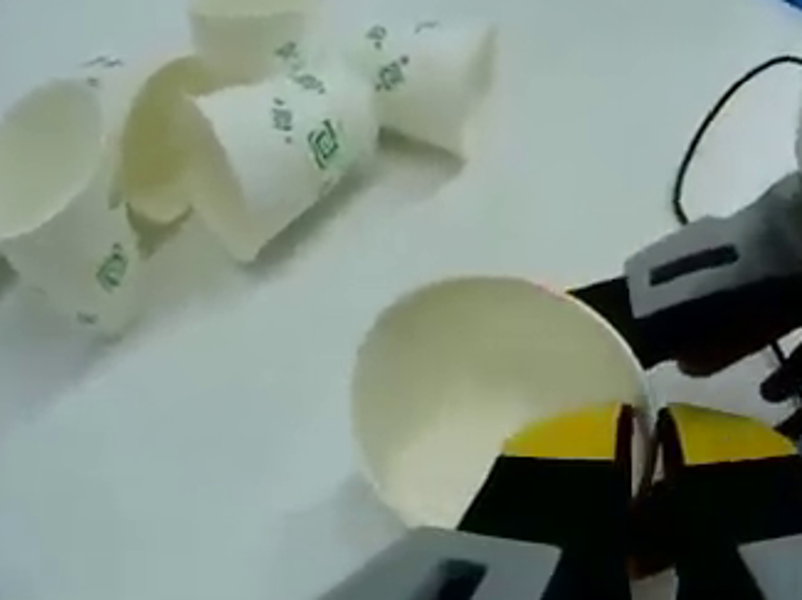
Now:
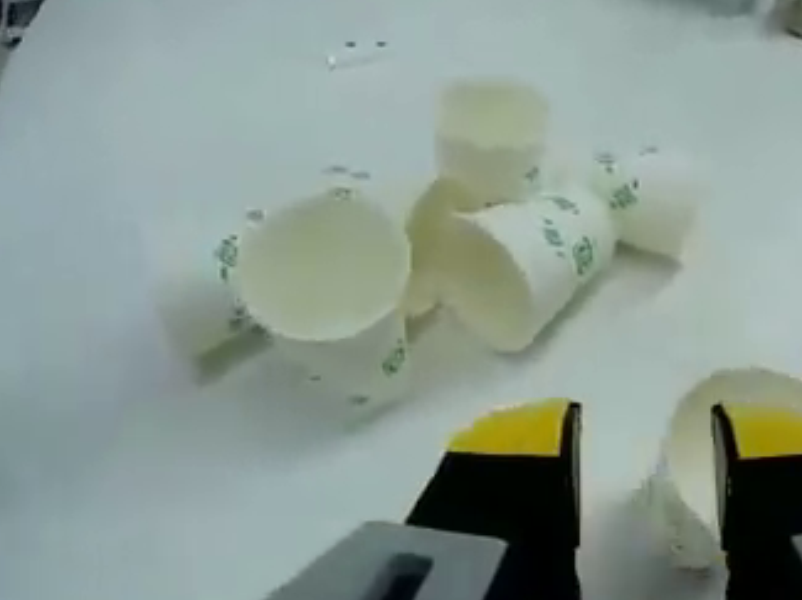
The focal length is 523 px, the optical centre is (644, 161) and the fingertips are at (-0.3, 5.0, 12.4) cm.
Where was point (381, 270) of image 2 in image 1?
[78, 161]
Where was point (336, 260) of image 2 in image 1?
[52, 153]
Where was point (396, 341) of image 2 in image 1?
[109, 247]
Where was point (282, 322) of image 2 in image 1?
out of view
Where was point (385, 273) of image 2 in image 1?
[80, 164]
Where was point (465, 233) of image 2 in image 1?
[193, 119]
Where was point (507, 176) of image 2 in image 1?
[255, 52]
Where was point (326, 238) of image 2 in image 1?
[41, 129]
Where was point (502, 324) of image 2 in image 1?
[234, 229]
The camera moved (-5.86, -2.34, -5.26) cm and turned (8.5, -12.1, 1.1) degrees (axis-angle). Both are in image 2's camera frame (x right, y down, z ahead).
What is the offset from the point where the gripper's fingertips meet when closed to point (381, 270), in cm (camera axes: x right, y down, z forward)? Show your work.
In image 1: (78, 161)
Lens distortion: too large to triangulate
Estimated depth ~ 18.0 cm
Right of the camera ~ -10.1 cm
Down from the camera ~ 4.2 cm
Offset = (right, down, depth) - fingertips = (-10.1, 4.2, 18.0) - (-0.3, 5.0, 12.4) = (-9.8, -0.8, 5.6) cm
Between the fingers? no
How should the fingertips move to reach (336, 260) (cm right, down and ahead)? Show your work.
In image 1: (52, 153)
Lens distortion: too large to triangulate
Estimated depth ~ 17.9 cm
Right of the camera ~ -12.2 cm
Down from the camera ~ 3.9 cm
Offset = (right, down, depth) - fingertips = (-12.2, 3.9, 17.9) - (-0.3, 5.0, 12.4) = (-11.9, -1.1, 5.5) cm
Between the fingers? no
